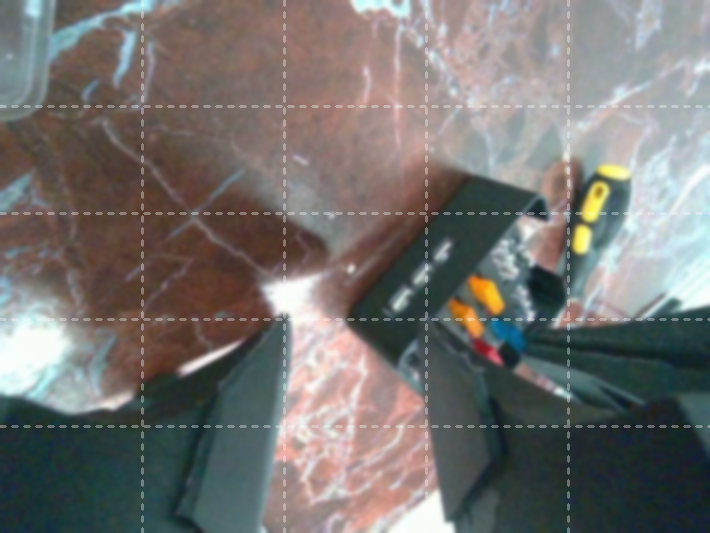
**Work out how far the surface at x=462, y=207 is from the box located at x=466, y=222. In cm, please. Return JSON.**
{"result_cm": 0.9}

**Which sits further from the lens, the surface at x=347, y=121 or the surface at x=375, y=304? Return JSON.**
{"result": "surface at x=375, y=304"}

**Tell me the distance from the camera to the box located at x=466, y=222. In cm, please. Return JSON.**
{"result_cm": 17.1}

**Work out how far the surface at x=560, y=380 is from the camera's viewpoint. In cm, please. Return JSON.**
{"result_cm": 18.8}

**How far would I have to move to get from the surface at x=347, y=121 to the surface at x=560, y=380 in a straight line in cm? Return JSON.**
{"result_cm": 14.1}

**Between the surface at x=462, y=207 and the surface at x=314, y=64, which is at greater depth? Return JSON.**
{"result": "surface at x=462, y=207"}

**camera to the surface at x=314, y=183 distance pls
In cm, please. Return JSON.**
{"result_cm": 14.1}

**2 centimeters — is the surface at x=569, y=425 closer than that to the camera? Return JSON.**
{"result": false}

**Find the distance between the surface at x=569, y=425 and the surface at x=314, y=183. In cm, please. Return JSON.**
{"result_cm": 11.2}

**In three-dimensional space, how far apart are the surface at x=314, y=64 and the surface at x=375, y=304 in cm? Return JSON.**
{"result_cm": 8.8}

